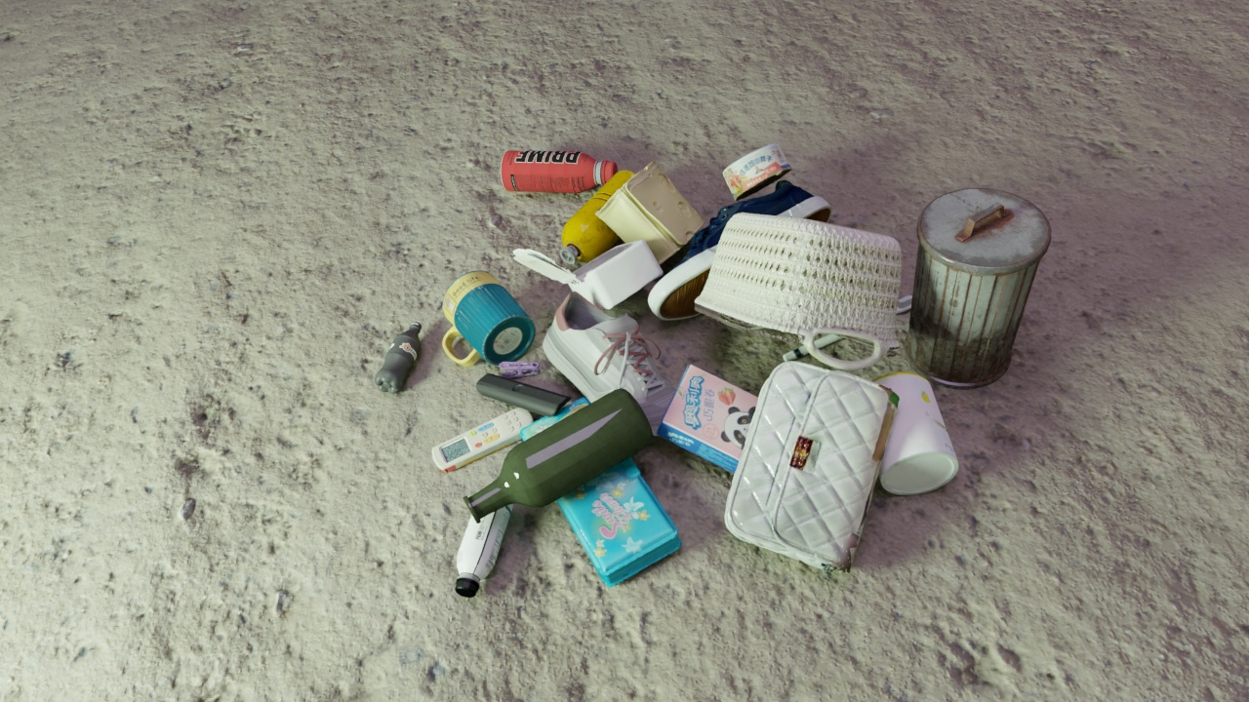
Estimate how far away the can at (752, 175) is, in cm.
121.2
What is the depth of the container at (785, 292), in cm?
100.5
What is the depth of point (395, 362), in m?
1.145
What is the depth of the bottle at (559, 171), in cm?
136.6
